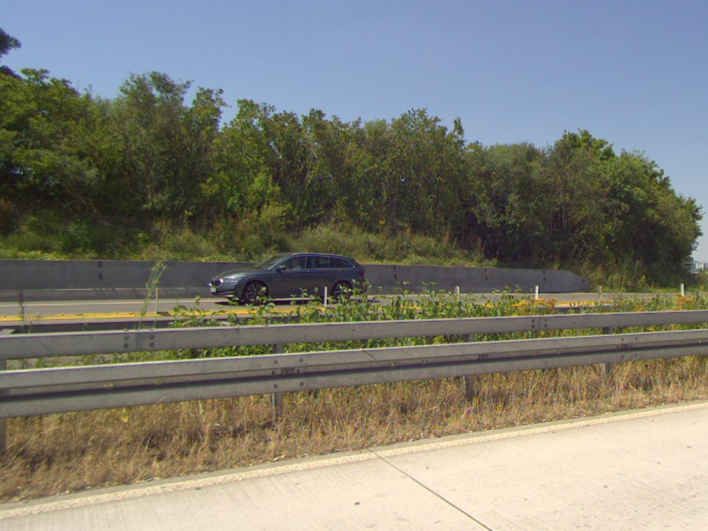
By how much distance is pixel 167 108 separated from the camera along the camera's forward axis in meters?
22.4

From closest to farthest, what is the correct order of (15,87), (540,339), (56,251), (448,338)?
1. (540,339)
2. (448,338)
3. (56,251)
4. (15,87)

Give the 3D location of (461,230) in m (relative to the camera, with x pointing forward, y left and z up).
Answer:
(29.57, -5.21, 1.65)

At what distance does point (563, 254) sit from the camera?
1342 inches

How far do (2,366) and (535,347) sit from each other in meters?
4.90

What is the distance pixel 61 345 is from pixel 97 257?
50.3 ft

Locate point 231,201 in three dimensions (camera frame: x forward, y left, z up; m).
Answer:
(23.38, 4.35, 2.23)

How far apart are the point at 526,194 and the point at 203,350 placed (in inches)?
1120

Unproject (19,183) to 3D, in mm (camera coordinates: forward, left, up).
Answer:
(20959, 10280, 2446)

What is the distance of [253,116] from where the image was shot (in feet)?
83.8

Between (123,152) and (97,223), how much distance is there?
291cm

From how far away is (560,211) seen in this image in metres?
33.6

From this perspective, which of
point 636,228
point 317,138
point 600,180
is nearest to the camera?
point 317,138

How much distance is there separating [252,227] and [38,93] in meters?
7.61

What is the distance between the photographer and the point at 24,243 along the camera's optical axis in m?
19.3

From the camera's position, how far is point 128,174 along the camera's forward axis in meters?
22.6

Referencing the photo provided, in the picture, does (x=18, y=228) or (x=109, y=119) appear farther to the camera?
(x=109, y=119)

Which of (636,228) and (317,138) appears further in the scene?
(636,228)

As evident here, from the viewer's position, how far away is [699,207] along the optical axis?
2684 inches

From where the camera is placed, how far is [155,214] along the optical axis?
2233 centimetres

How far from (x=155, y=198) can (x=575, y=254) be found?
2359 centimetres

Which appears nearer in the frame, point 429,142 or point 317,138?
point 317,138

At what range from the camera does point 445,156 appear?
28265 mm
